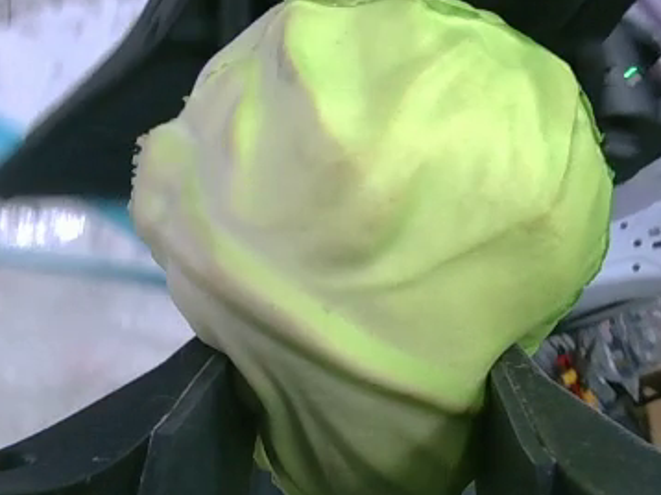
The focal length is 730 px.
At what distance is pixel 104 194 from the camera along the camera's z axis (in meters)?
0.272

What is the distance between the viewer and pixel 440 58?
0.106 m

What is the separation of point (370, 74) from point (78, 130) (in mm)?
181

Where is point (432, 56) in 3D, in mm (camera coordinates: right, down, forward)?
(15, -28, 106)

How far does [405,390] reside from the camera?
0.337 ft

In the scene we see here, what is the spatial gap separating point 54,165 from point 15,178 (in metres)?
0.013

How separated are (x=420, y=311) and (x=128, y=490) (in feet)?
0.150

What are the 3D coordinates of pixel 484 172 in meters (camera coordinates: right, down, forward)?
(0.022, -0.011, 0.102)

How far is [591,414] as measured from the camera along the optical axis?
9.1 centimetres

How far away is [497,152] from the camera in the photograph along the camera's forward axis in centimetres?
10.3

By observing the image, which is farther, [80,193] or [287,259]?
[80,193]

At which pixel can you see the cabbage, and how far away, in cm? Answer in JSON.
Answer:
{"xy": [379, 228], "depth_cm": 10.0}

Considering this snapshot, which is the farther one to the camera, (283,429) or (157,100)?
(157,100)

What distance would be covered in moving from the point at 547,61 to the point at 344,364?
60 millimetres

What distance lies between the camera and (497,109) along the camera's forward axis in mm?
105

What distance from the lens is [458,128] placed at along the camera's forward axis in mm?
102

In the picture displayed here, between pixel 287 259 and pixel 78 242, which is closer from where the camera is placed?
pixel 287 259

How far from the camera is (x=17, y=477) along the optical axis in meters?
0.070
